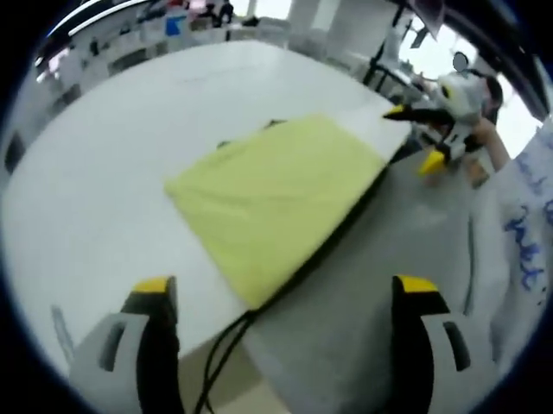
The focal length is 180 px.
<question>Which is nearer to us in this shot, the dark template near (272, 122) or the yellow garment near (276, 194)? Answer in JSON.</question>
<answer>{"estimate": "yellow garment"}</answer>
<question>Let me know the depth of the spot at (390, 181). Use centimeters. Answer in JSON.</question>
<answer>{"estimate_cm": 30.8}</answer>
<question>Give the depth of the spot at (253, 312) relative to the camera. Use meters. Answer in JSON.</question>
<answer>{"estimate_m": 0.176}</answer>
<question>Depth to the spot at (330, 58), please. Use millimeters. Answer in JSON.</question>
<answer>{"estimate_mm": 3020}</answer>
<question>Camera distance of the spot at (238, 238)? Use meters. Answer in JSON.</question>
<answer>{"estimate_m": 0.216}</answer>
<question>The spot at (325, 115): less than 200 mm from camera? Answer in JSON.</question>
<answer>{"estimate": false}</answer>
